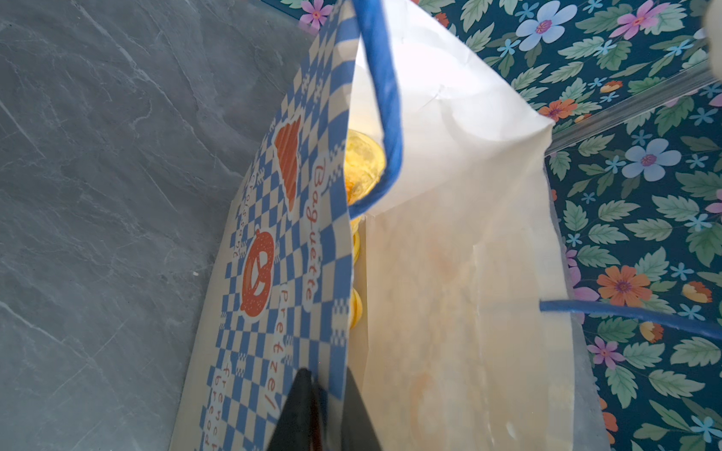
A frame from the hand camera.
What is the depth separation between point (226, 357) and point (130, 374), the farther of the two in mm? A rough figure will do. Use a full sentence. The front-to-back separation from point (226, 357) back to point (130, 374) is 72 mm.
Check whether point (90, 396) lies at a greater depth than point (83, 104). no
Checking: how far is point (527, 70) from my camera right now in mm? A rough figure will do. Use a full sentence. Relative to the camera, point (527, 70) sits at a depth of 644 mm.
